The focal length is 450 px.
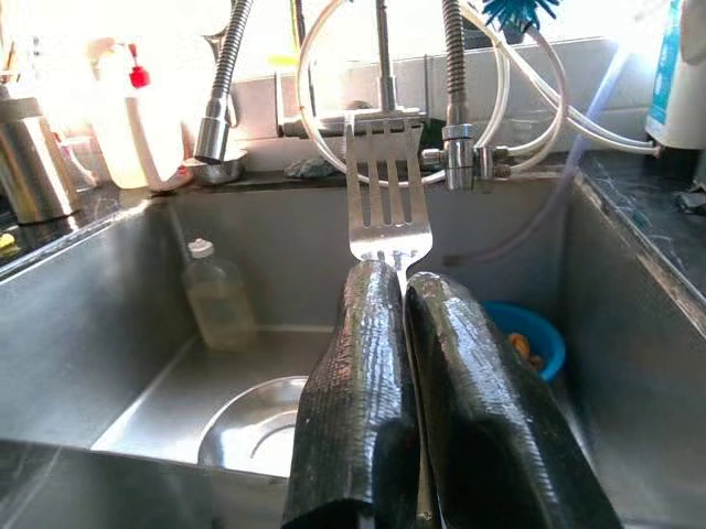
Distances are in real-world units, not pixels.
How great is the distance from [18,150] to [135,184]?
0.488ft

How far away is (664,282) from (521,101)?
29.5 cm

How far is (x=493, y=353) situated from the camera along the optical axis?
0.210 feet

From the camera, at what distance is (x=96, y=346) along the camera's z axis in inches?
19.39

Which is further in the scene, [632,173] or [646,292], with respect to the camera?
[632,173]

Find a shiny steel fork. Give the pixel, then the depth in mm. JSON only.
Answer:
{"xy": [385, 192], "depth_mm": 147}

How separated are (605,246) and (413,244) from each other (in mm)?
296

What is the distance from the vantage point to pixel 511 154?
35.0cm

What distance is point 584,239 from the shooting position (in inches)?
16.23

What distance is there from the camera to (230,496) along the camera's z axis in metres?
0.148

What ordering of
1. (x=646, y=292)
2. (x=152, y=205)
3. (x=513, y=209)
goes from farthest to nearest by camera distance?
(x=152, y=205) → (x=513, y=209) → (x=646, y=292)

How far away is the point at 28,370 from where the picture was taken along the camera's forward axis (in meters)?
0.418

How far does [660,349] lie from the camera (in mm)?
256

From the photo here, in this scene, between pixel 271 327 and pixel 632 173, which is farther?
pixel 271 327

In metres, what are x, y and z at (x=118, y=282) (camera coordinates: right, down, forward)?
(-0.279, 0.027, 0.525)

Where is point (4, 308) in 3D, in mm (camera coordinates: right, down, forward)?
(-315, 43, 399)

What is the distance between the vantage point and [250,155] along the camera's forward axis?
0.622 metres

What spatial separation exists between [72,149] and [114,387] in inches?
14.88
